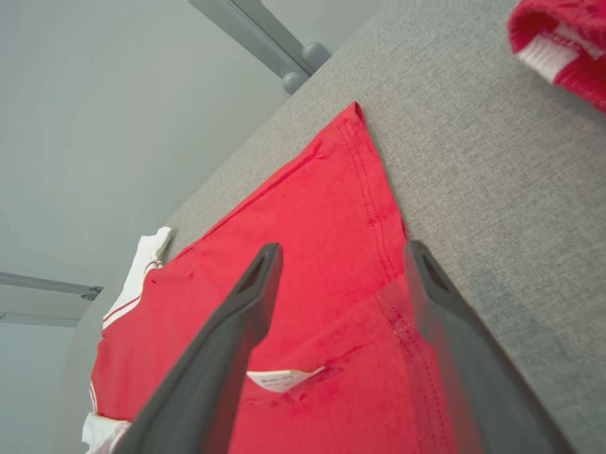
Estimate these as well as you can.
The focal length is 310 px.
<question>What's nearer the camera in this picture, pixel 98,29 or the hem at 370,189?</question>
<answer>the hem at 370,189</answer>
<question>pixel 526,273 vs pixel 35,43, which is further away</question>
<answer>pixel 35,43</answer>
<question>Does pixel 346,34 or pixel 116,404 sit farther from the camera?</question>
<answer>pixel 346,34</answer>
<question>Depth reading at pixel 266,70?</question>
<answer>0.555 meters</answer>
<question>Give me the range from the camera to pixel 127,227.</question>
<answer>0.831 meters</answer>
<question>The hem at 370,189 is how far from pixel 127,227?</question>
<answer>0.817 meters</answer>
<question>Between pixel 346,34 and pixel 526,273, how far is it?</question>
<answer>0.551 meters</answer>
